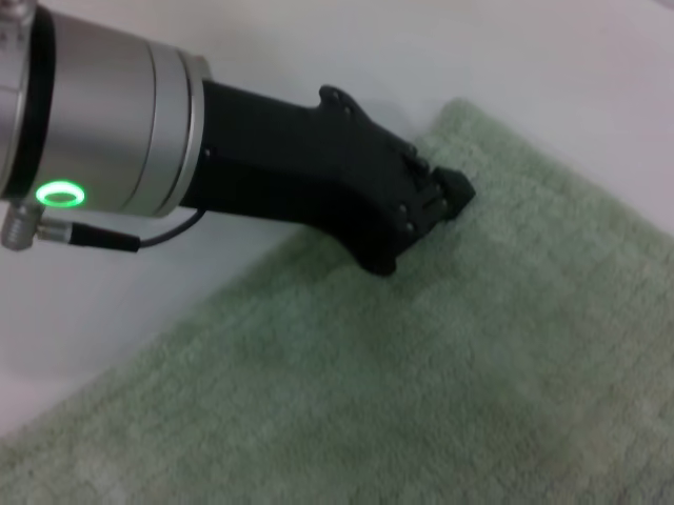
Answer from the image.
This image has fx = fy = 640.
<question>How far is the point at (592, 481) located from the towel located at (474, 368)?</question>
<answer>approximately 5.8cm</answer>
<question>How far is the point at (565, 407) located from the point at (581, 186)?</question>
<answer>approximately 10.4cm</answer>
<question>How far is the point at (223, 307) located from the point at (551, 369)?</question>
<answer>approximately 13.9cm</answer>
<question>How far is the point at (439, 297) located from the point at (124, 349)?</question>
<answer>approximately 13.6cm</answer>
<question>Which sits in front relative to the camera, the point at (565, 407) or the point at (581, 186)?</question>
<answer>the point at (565, 407)</answer>
